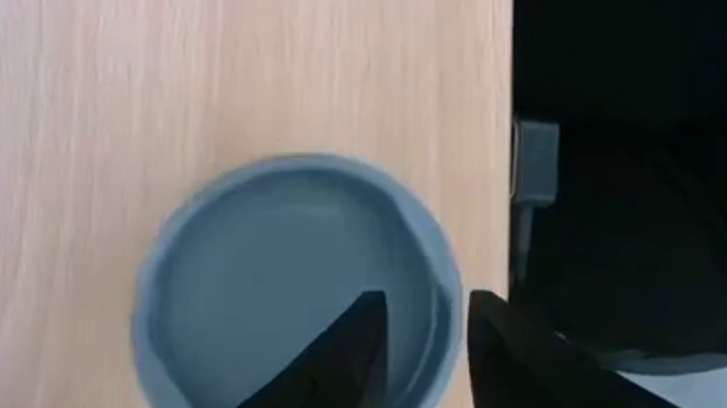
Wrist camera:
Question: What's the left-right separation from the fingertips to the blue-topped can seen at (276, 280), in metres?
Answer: 0.031 metres to the left, more or less.

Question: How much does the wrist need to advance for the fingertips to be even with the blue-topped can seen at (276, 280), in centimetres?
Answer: It's 1.9 centimetres.

